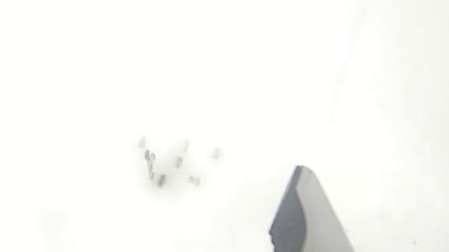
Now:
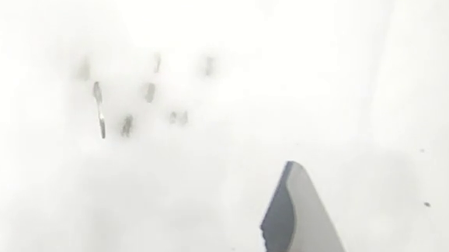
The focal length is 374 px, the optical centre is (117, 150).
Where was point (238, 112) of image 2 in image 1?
[232, 184]
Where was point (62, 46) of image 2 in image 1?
[131, 126]
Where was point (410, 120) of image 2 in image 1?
[340, 209]
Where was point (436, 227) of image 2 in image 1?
out of view
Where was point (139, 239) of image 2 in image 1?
out of view
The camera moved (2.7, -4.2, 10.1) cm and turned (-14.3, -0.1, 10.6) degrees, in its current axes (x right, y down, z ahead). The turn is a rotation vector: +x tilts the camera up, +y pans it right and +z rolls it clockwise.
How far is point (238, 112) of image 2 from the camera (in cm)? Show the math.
Same point in image 1: (232, 184)
Lens distortion: small
With the camera's turn undone = (232, 184) rotated by (14.3, 0.1, -10.6) degrees = (230, 68)
Parallax in y = 68 - 112 = -44 px
Pixels from centre = 68 - 150 = -82 px
Depth = (focal length * move down - pixels from centre * move ahead) / parallax = (374 * (-4.2) - (-82) * 10.1) / (-44) = (-1570.8 - (-828.2)) / (-44) = -742.6 / (-44) = 16.9 cm
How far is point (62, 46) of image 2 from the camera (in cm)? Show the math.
Same point in image 1: (131, 126)
Lens distortion: small
With the camera's turn undone = (131, 126) rotated by (14.3, 0.1, -10.6) degrees = (119, 27)
Parallax in x = 119 - 62 = 57 px
Pixels from centre = 119 - 117 = 2 px
Depth = (focal length * move right - pixels from centre * move ahead) / parallax = (374 * 2.7 - 2 * 10.1) / 57 = (1009.8 - 20.2) / 57 = 989.6 / 57 = 17.4 cm
